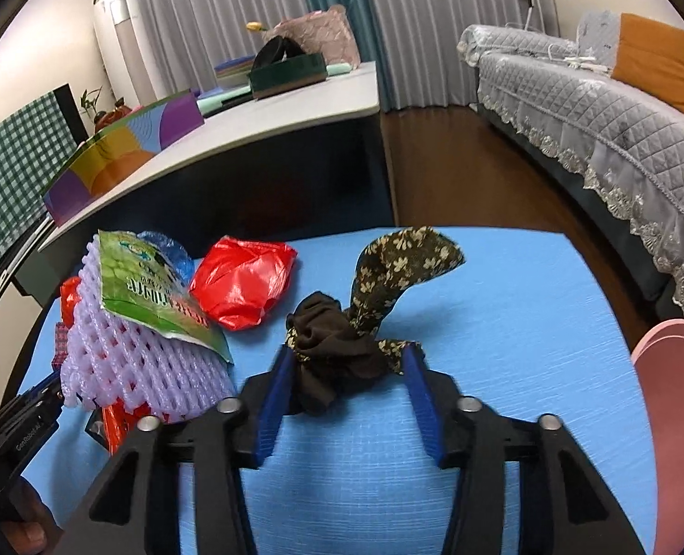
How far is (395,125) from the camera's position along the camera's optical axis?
4.675 feet

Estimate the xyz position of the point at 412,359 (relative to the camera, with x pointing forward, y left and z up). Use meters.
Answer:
(0.106, -0.027, -0.032)

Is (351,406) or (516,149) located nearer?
(351,406)

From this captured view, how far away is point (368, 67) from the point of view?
1.890ft

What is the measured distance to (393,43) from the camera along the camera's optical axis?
1337 millimetres

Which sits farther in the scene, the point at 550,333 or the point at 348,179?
the point at 348,179

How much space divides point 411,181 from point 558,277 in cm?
83.8

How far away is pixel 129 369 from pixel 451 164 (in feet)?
3.63

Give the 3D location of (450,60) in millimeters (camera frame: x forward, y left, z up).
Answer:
(1361, -698, 1428)

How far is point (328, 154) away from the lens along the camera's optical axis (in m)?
0.17

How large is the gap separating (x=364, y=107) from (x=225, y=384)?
179 millimetres

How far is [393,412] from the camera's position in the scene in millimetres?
120

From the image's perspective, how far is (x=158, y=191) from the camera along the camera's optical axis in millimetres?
196

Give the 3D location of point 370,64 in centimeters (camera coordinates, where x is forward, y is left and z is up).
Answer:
(71.2, -8.7, 67.4)

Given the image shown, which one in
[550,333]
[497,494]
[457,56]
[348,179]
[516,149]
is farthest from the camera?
[457,56]

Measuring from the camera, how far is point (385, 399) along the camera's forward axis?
125mm

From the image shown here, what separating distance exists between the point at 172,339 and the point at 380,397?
0.11 meters

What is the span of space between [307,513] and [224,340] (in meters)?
0.12

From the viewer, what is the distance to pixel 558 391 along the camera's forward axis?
10.1 centimetres

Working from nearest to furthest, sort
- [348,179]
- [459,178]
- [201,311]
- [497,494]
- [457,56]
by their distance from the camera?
[497,494] → [201,311] → [348,179] → [459,178] → [457,56]

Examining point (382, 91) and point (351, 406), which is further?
point (382, 91)

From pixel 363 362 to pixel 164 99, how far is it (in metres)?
0.44

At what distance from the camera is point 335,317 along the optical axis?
12.6 cm
